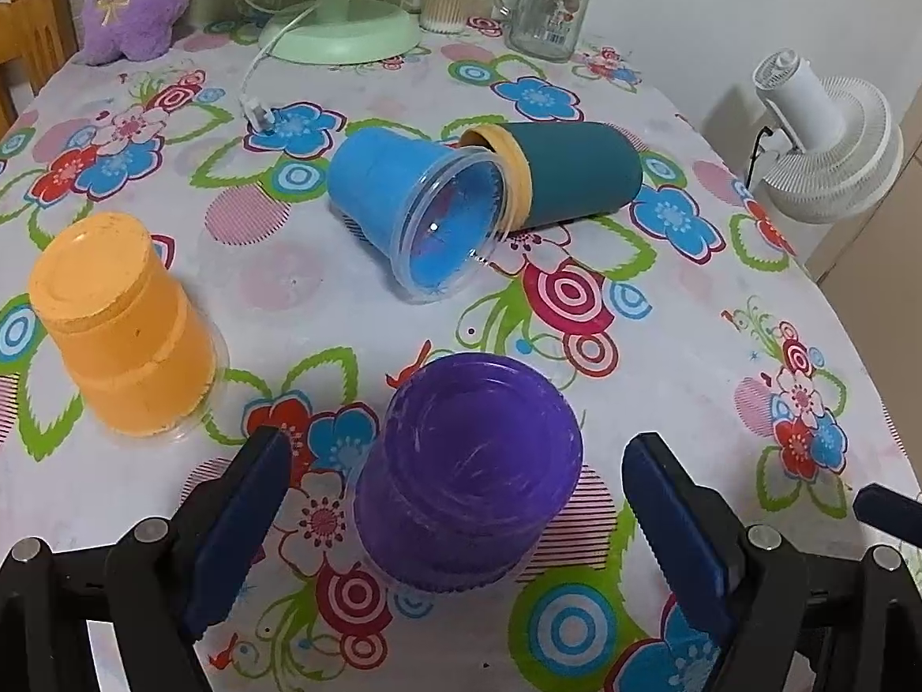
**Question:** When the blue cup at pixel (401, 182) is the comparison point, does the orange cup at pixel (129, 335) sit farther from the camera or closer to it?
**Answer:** closer

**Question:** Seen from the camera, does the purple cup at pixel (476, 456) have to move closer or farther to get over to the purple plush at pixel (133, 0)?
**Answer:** farther

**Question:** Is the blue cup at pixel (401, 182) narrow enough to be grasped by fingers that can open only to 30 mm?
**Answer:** No

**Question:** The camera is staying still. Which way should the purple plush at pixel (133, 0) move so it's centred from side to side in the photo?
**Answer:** right

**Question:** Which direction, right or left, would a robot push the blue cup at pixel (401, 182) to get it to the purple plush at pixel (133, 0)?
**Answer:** left

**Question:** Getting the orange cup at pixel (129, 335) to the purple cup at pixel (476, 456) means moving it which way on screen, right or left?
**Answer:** right

